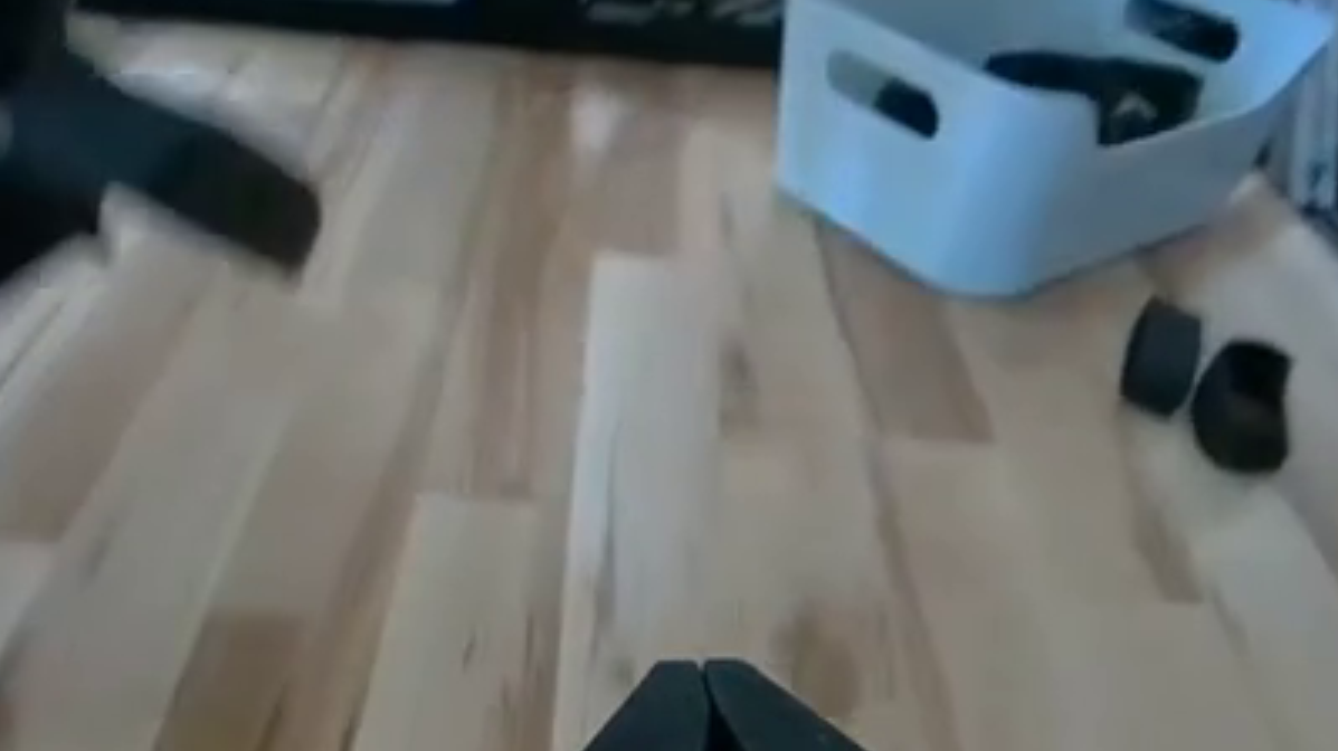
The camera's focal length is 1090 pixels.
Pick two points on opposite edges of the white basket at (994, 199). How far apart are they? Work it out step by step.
Actual size ≈ 19.8 cm
Edges: (783, 113), (1275, 113)
Apparent size = 1275 - 783 = 492 px
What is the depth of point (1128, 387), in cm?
36.5
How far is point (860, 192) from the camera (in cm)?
41.9
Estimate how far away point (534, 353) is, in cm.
36.0
